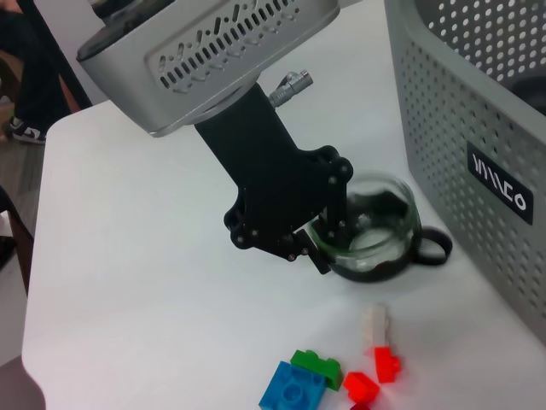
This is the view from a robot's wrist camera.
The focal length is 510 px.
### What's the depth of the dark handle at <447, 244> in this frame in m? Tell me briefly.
Roughly 0.371 m.

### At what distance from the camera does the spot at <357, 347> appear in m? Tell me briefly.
Close to 0.341 m.

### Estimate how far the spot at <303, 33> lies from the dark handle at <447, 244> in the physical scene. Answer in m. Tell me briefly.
0.216 m

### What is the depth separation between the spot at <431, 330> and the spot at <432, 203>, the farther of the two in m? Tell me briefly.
Around 0.065 m deeper.

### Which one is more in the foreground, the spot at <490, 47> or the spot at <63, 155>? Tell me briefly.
Closer: the spot at <490, 47>

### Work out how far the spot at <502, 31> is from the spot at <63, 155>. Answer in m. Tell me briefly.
Just about 0.497 m.

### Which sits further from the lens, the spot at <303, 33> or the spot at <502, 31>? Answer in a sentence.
The more distant is the spot at <502, 31>.

